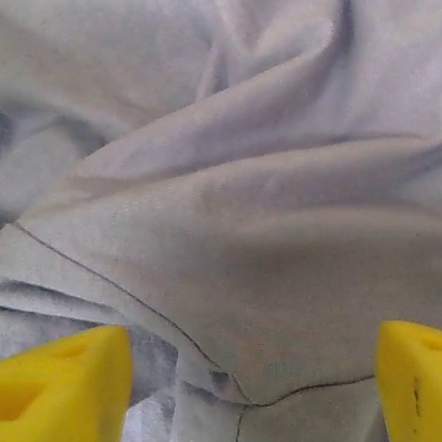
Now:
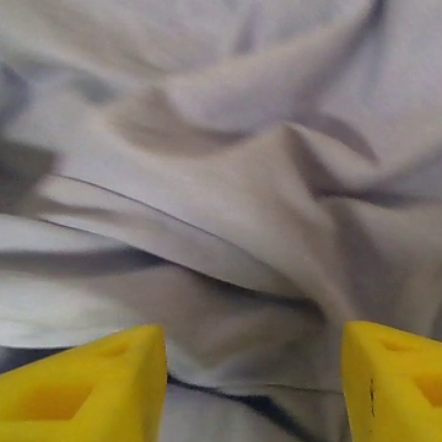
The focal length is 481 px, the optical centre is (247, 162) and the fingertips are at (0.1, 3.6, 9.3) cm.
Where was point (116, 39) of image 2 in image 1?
[97, 79]
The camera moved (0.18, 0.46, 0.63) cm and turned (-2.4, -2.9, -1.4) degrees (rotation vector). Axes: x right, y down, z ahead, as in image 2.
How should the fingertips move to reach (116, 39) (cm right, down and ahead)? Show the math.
In image 1: (97, 79)
Lens distortion: small
Without the rotation = (97, 79) rotated by (2.4, 2.9, 1.4) degrees = (124, 56)
Shift in y = 56 − 39 = 17 px
Pixels from centre = 56 − 162 = -106 px
Depth = (focal length × move down − pixels from centre × move ahead) ÷ shift = (481 × 0.46 − (-106) × 0.63) ÷ 17 = (221.26 − (-66.78)) ÷ 17 = 288.04 ÷ 17 = 16.9 cm
Right of the camera = (x − centre x) × depth ÷ focal length = (116 − 247) × 16.9 ÷ 481 = -4.6 cm
Down from the camera = (y − centre y) × depth ÷ focal length = (39 − 162) × 16.9 ÷ 481 = -4.3 cm
Offset = (right, down, depth) − fingertips = (-4.6, -4.3, 16.9) − (0.1, 3.6, 9.3) = (-4.7, -7.9, 7.6) cm
Between the fingers? no
